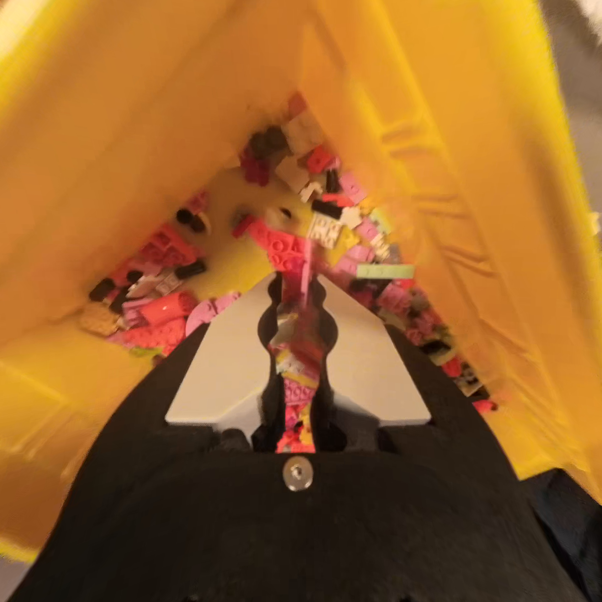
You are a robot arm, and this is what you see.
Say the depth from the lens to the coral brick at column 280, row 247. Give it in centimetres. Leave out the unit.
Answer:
14.0
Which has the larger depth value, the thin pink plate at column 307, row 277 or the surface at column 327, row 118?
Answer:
thin pink plate at column 307, row 277
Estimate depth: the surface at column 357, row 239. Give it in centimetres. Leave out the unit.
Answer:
14.1
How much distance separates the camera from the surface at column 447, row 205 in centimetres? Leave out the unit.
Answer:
7.9
